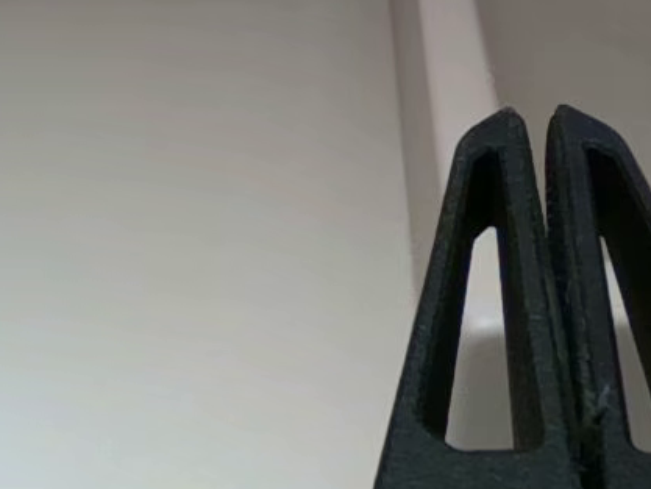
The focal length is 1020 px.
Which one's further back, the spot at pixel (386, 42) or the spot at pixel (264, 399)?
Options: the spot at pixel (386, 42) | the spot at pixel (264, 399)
the spot at pixel (386, 42)

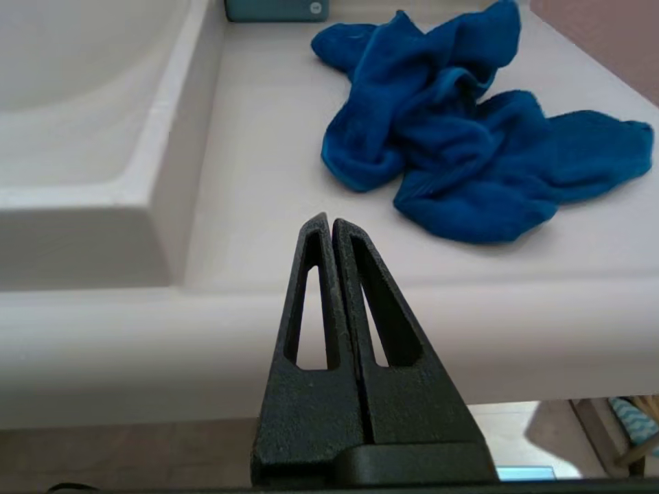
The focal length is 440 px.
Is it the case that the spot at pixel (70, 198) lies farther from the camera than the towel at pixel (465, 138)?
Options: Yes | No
No

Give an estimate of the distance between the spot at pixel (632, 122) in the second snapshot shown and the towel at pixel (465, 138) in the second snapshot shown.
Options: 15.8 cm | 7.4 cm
15.8 cm

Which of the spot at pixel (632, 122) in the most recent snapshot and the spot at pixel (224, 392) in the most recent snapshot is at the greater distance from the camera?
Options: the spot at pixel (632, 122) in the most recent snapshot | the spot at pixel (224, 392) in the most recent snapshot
the spot at pixel (632, 122) in the most recent snapshot

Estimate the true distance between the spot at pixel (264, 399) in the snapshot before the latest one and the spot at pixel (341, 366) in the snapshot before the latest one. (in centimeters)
2.1 cm

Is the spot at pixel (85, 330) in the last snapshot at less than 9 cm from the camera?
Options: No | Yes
No

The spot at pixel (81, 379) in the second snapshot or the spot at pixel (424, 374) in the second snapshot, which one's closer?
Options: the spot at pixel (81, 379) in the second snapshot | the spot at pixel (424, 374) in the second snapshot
the spot at pixel (424, 374) in the second snapshot

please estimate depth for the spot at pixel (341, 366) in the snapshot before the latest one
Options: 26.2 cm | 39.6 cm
26.2 cm

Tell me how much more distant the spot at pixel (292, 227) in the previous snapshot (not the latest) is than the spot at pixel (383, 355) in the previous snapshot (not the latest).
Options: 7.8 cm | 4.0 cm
4.0 cm

